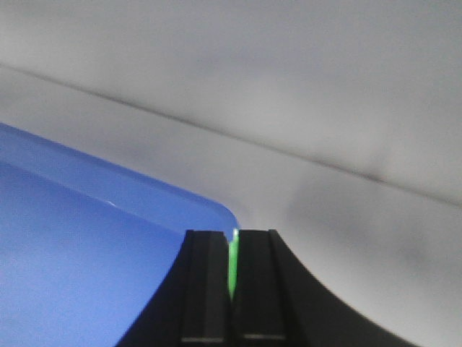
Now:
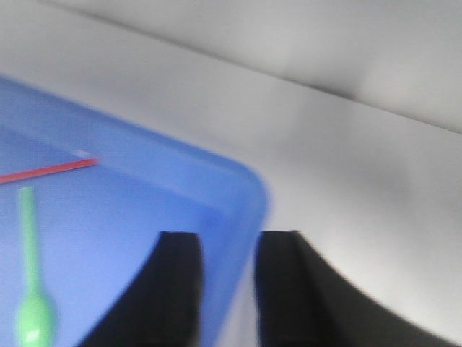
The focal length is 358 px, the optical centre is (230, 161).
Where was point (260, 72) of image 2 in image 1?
[251, 141]
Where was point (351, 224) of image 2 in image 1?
[313, 260]
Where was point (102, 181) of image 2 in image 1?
[104, 215]
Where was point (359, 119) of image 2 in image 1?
[332, 179]
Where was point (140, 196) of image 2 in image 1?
[132, 227]
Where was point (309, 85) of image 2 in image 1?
[292, 152]
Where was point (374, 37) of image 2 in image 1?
[340, 112]
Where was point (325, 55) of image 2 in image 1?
[302, 126]
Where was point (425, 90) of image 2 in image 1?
[388, 156]
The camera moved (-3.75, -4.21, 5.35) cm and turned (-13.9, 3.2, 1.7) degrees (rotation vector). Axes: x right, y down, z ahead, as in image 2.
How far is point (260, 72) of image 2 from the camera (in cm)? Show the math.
Same point in image 1: (251, 141)
Lens distortion: small
With the camera's turn undone = (251, 141) rotated by (13.9, -3.2, -1.7) degrees = (229, 51)
Parallax in x = 229 - 260 = -31 px
Pixels from centre = 229 - 230 = -1 px
Depth = (focal length * move right - pixels from centre * move ahead) / parallax = (358 * (-3.75) - (-1) * 5.35) / (-31) = (-1342.5 - (-5.35)) / (-31) = -1337.15 / (-31) = 43.1 cm
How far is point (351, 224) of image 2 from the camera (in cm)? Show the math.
Same point in image 1: (313, 260)
Lens distortion: small
With the camera's turn undone = (313, 260) rotated by (13.9, -3.2, -1.7) degrees = (291, 168)
Parallax in x = 291 - 351 = -60 px
Pixels from centre = 291 - 230 = 61 px
Depth = (focal length * move right - pixels from centre * move ahead) / parallax = (358 * (-3.75) - 61 * 5.35) / (-60) = (-1342.5 - 326.35) / (-60) = -1668.85 / (-60) = 27.8 cm
